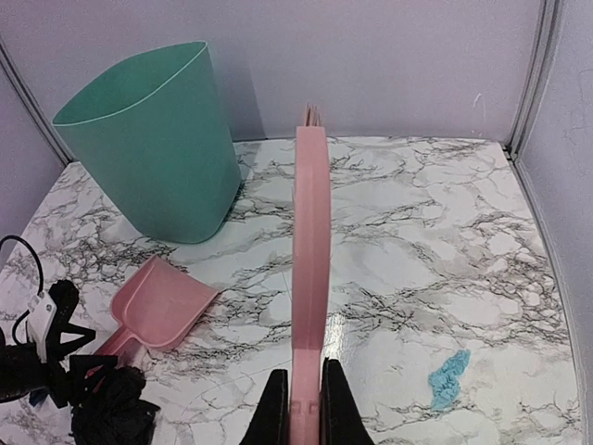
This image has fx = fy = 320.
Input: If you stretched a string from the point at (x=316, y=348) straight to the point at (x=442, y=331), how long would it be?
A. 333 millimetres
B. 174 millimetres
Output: A
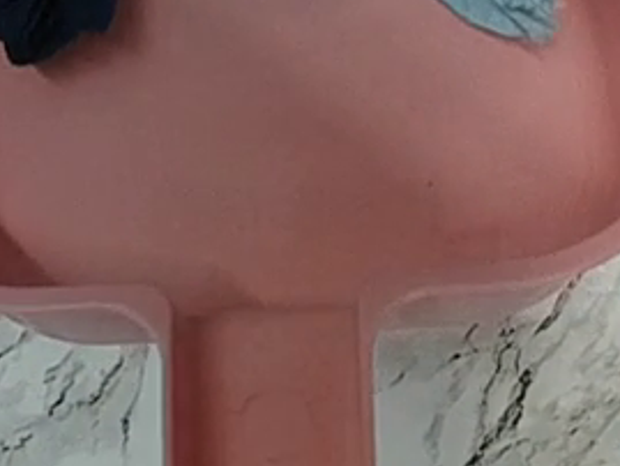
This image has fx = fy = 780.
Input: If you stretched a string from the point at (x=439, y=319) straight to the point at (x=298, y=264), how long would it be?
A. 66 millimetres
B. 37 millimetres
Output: B
